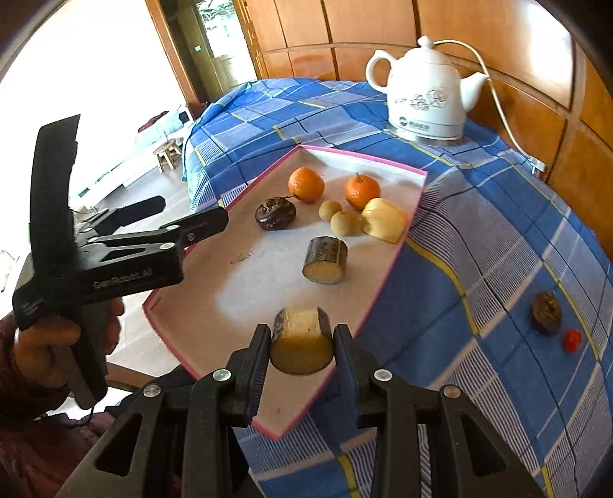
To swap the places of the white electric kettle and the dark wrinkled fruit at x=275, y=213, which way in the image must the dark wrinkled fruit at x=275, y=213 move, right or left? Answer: Right
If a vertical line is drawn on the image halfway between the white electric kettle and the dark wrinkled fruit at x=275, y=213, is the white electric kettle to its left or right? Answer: Right
